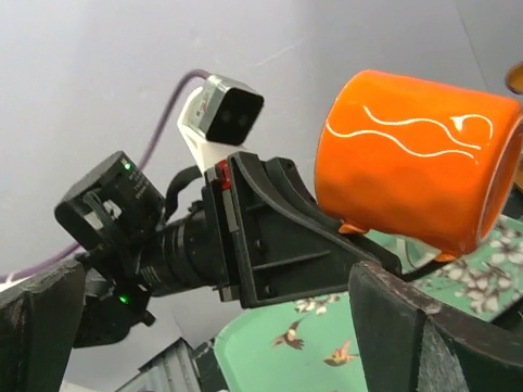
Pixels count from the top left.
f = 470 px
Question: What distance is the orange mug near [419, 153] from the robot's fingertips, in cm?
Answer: about 12.8 cm

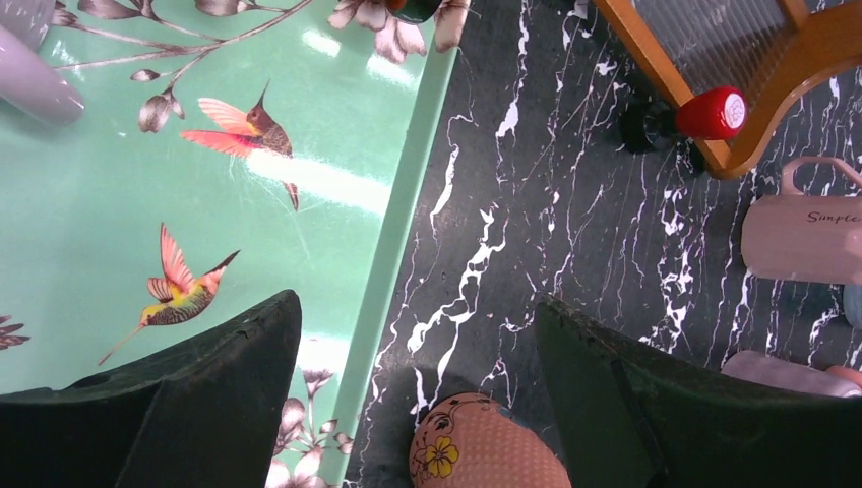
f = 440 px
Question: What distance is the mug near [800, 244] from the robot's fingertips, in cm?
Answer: about 41.2 cm

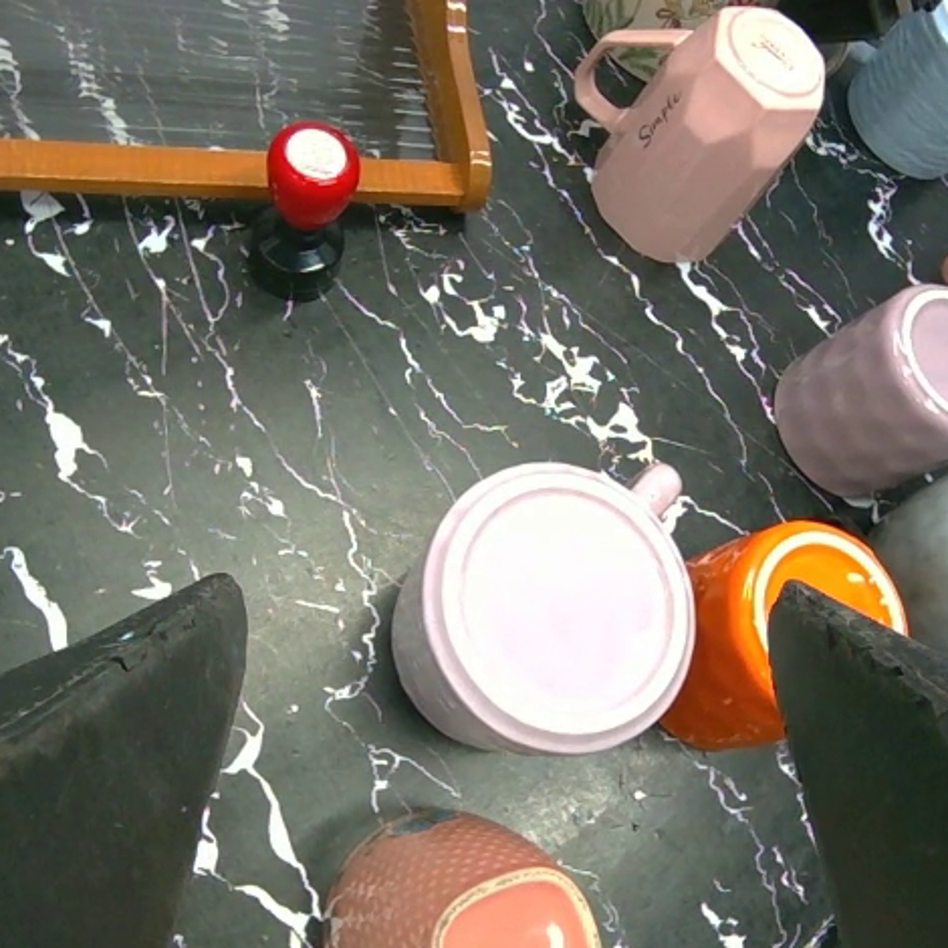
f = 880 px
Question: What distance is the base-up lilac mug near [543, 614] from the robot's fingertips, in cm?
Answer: about 15.0 cm

